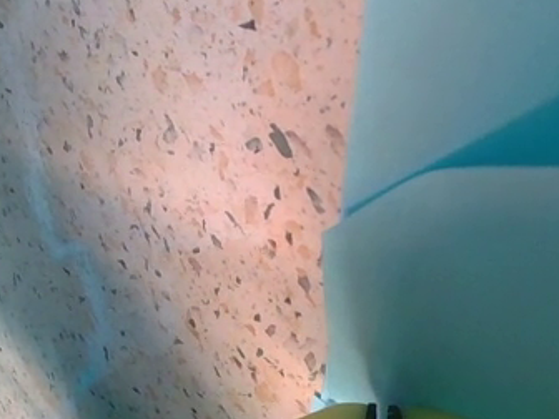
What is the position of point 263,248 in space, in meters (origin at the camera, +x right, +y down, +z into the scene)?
(-0.002, 0.006, 0.103)

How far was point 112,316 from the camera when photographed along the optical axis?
0.156 m

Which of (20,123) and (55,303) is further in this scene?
(55,303)

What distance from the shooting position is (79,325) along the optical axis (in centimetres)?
17.4

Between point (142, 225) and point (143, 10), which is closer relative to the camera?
point (143, 10)

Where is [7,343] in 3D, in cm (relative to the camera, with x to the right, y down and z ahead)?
(-8.7, 4.4, 22.8)

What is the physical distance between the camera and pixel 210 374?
0.428 feet

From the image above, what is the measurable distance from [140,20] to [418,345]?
66 millimetres

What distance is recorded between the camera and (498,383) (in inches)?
2.93

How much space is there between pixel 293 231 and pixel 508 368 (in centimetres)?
3.7

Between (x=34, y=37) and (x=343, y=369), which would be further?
(x=34, y=37)

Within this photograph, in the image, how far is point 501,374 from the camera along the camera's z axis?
0.242 feet

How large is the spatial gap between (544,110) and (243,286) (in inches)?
2.52

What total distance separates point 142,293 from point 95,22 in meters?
0.055

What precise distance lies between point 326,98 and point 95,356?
11.6 centimetres

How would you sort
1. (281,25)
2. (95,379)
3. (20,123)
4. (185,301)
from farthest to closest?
(95,379) → (20,123) → (185,301) → (281,25)

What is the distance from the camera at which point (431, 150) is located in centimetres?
7.1

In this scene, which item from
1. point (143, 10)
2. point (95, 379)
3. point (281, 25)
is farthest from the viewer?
point (95, 379)

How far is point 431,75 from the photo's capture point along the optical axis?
0.067 meters

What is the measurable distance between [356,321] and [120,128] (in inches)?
2.33

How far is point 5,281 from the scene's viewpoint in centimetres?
20.5

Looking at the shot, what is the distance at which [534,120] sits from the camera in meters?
0.060

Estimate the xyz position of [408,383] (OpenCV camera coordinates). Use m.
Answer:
(0.017, 0.023, 0.086)
